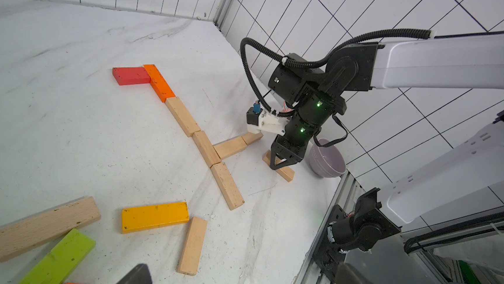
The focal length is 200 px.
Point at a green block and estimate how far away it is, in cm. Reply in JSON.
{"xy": [42, 281], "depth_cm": 20.1}
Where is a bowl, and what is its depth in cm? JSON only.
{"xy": [335, 167], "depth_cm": 57.9}
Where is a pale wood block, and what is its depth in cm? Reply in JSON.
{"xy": [189, 263], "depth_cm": 27.7}
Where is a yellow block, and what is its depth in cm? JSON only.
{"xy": [148, 217], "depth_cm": 27.9}
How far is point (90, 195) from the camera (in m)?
0.267
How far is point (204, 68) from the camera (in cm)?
55.5
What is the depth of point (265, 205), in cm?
42.4
